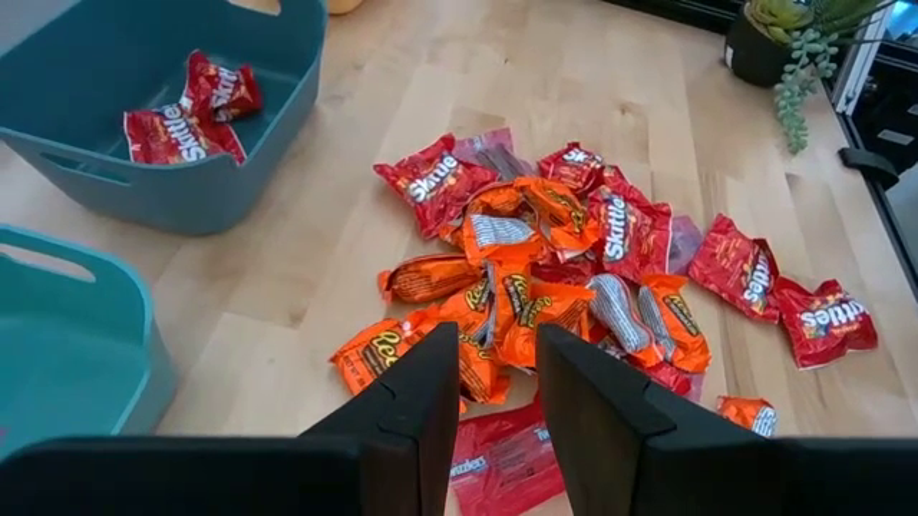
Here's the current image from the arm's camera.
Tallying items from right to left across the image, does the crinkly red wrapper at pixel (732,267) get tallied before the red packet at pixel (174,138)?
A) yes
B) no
A) yes
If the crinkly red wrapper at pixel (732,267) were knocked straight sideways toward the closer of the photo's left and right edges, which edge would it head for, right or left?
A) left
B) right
B) right
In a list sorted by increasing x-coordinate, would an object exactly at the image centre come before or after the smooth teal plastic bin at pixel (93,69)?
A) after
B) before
A) after
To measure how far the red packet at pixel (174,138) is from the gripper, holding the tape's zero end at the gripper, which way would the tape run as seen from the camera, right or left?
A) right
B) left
B) left
